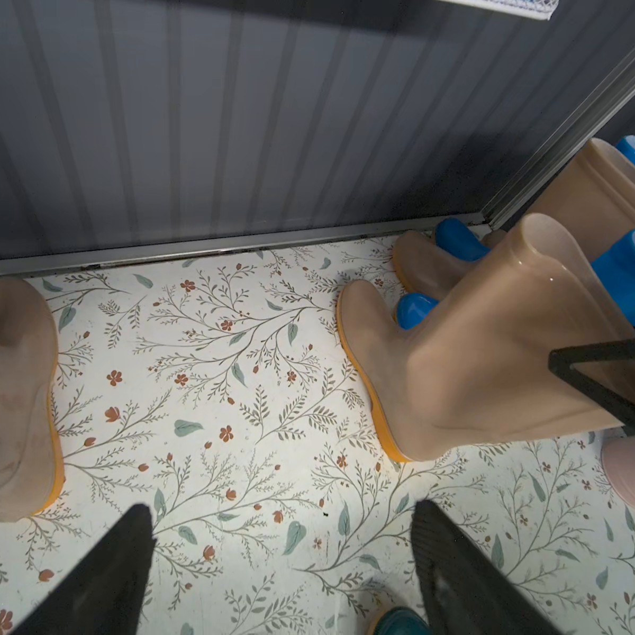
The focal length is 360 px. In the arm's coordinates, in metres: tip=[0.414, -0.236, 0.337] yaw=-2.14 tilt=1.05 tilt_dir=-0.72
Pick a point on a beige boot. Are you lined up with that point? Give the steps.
Beige boot: pixel (461, 384)
Where the gripper would land if lowered vertically: (203, 545)
Error right in the picture: about 0.220 m
Error up in the picture: about 0.120 m
Picture right, in the arm's axes = (cos(yaw), sin(yaw)) = (cos(-2.14), sin(-2.14)) = (-0.539, -0.842)
Picture up, in the arm's axes = (-sin(yaw), cos(yaw)) = (0.842, -0.539)
Move = error right * picture right + error up * picture up = 0.220 * (-0.539, -0.842) + 0.120 * (0.842, -0.539) = (-0.018, -0.250) m
Goal = tip + move = (0.414, -0.236) + (-0.018, -0.250) = (0.396, -0.486) m
Distance to move = sqrt((-0.018)^2 + (-0.250)^2) = 0.251 m
Lined up (within 0.02 m)? 0.251 >= 0.02, so no
